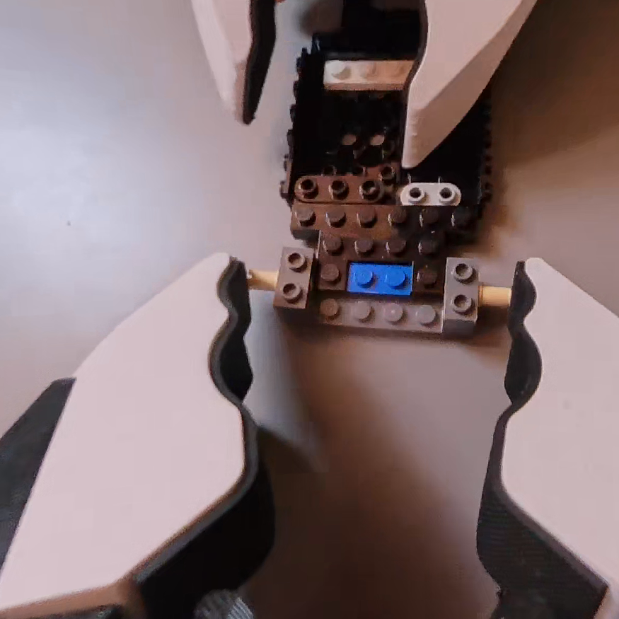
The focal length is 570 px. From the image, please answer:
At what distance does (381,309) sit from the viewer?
142mm

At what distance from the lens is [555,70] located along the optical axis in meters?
0.16

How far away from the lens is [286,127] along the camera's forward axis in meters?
0.17

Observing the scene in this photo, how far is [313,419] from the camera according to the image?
143mm

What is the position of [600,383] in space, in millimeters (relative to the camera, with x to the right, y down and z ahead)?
(46, 11, 84)

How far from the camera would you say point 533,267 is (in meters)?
0.12

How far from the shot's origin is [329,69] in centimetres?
16.3

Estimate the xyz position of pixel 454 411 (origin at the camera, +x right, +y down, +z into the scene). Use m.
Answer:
(0.037, 0.025, 0.136)

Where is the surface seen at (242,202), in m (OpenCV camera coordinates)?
(-0.017, -0.031, 0.165)

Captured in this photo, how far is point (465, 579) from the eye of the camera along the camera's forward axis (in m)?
0.12

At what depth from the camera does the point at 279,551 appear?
136 mm

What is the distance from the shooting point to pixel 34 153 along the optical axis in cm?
18.5
